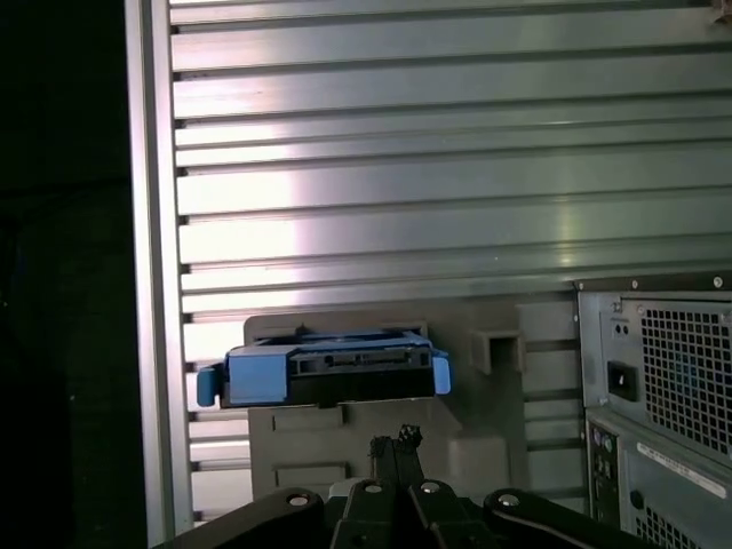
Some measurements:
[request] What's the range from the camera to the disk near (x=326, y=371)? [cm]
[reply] 21.0 cm
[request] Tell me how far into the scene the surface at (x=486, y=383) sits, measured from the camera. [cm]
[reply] 35.7 cm
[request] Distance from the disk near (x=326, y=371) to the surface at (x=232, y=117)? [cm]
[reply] 25.3 cm
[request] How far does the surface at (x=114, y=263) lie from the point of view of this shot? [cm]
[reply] 116.4 cm
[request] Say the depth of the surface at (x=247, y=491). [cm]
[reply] 35.8 cm
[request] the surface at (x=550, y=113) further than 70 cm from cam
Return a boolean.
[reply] False
